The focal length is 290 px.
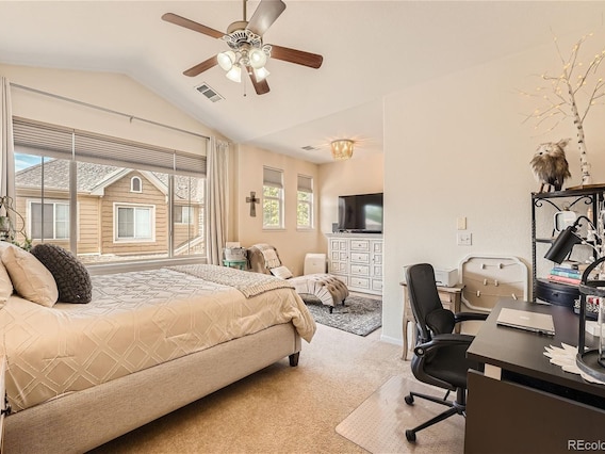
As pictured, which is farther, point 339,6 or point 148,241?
point 148,241

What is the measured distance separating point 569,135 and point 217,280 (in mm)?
3040

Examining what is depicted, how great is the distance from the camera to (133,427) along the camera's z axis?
1.58m

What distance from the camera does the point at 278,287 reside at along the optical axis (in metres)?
2.50

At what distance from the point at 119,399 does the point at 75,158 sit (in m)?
3.16

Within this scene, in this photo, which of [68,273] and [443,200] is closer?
[68,273]

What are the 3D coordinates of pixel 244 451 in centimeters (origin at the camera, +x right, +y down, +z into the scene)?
(-32, 124, 161)

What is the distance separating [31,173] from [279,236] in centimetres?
374

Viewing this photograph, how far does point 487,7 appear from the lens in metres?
2.20

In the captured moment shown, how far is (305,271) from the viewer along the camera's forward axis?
6069 mm

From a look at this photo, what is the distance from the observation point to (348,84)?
10.5ft

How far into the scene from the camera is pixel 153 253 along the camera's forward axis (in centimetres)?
427

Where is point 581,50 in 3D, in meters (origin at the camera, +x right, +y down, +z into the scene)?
(2.10, -1.33, 2.25)

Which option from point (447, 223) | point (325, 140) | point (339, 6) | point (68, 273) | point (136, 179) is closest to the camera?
point (68, 273)

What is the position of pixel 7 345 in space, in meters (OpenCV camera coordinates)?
(-1.26, 0.51, 1.22)

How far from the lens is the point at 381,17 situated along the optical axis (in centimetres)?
241

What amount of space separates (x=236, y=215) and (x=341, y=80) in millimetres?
2833

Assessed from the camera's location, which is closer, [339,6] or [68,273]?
[68,273]

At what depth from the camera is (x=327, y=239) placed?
21.0 ft

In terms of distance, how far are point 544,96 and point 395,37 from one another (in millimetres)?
1304

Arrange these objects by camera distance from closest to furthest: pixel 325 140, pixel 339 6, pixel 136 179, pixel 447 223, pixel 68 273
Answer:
1. pixel 68 273
2. pixel 339 6
3. pixel 447 223
4. pixel 136 179
5. pixel 325 140

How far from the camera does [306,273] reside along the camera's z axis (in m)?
6.03

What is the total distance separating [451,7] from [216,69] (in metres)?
2.42
